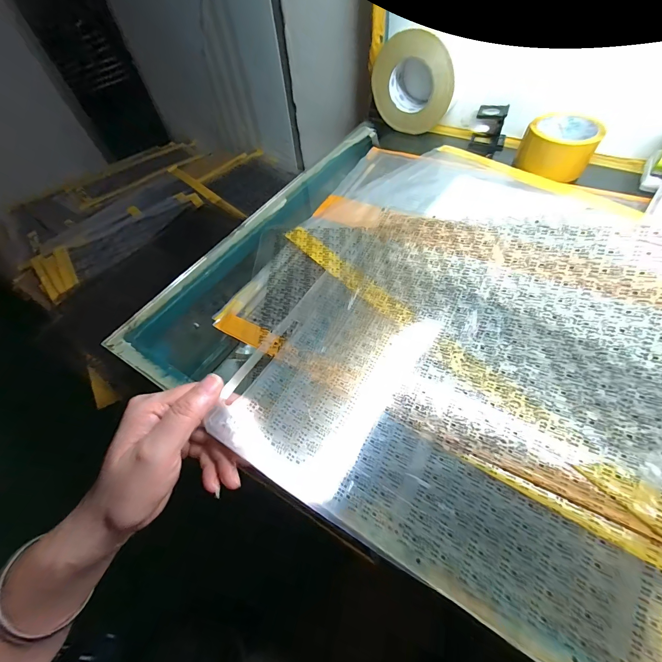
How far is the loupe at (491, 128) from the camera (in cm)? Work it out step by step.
Edge pixels: (500, 105), (488, 157)
Physical span ≈ 9.1 cm
Span in the image = √((500 − 488)² + (157 − 105)²) = 53 px
Focal length ≈ 310 px
Depth = focal length × physical span / span in the image = 310 × 9.1 / 53 = 53.2 cm
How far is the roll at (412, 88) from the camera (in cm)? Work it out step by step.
Edge pixels: (412, 28), (412, 135)
Physical span ≈ 18.2 cm
Span in the image = 135 − 28 = 107 px
Depth = focal length × physical span / span in the image = 310 × 18.2 / 107 = 52.7 cm
